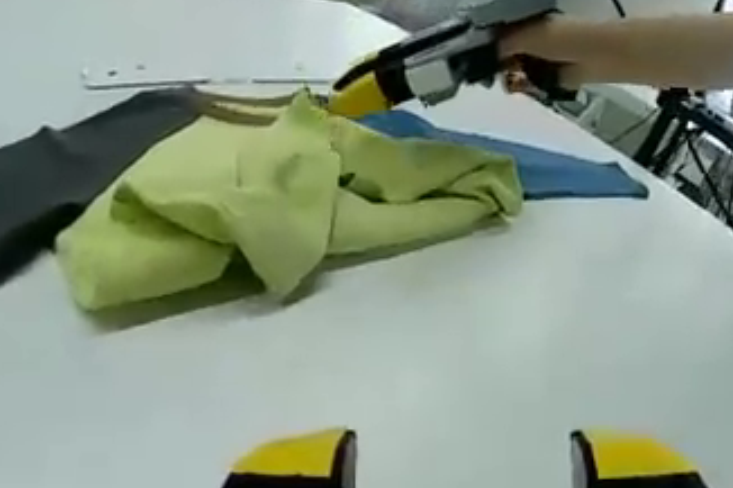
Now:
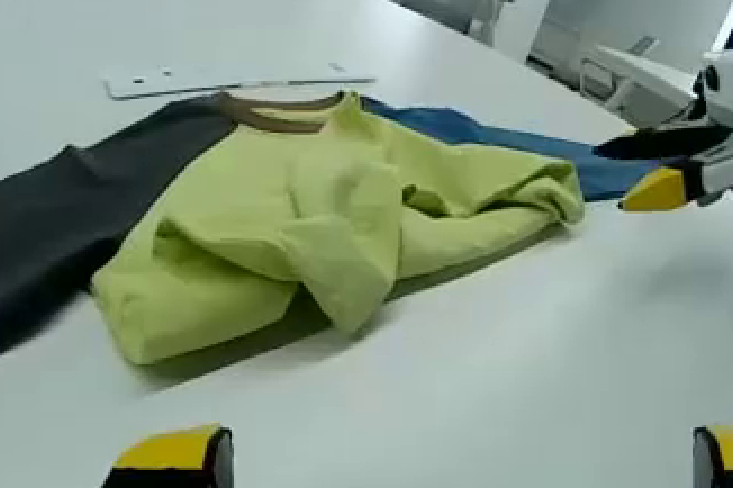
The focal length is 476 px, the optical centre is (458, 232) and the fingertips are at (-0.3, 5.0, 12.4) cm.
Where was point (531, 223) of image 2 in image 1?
[469, 213]
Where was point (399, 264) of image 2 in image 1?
[330, 237]
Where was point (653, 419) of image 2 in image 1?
[575, 398]
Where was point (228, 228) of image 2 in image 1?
[175, 193]
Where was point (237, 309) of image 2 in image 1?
[180, 266]
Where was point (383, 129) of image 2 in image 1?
[333, 122]
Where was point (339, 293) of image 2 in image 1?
[271, 257]
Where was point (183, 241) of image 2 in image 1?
[136, 205]
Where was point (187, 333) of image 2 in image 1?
[134, 285]
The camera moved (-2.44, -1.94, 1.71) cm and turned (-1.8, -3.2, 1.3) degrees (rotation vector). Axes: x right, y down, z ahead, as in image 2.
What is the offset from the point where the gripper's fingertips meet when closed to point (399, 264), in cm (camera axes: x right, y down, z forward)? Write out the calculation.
In image 1: (330, 237)
Lens distortion: small
Without the rotation = (330, 237) rotated by (1.8, 3.2, -1.3) degrees = (358, 225)
Disparity in x = 358 - 399 = -41 px
Pixels from centre = 358 - 458 = -100 px
Depth = (focal length * move right - pixels from centre * move ahead) / disparity = (476 * (-2.44) - (-100) * 1.71) / (-41) = (-1161.44 - (-171)) / (-41) = -990.44 / (-41) = 24.2 cm
Right of the camera = (x - centre x) * depth / focal length = (399 - 458) * 24.2 / 476 = -3.0 cm
Down from the camera = (y - centre y) * depth / focal length = (264 - 232) * 24.2 / 476 = 1.6 cm
From the fingertips = (right, down, depth) - fingertips = (-3.0, 1.6, 24.2) - (-0.3, 5.0, 12.4) = (-2.7, -3.4, 11.8) cm
Is that point where the fingertips would close? no
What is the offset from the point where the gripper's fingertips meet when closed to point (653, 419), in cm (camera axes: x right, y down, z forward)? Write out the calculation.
In image 1: (575, 398)
Lens distortion: too large to triangulate
Estimated depth ≈ 22.6 cm
Right of the camera ≈ 10.5 cm
Down from the camera ≈ 10.0 cm
From the fingertips = (right, down, depth) - fingertips = (10.5, 10.0, 22.6) - (-0.3, 5.0, 12.4) = (10.8, 5.0, 10.2) cm
Is that point where the fingertips would close? no
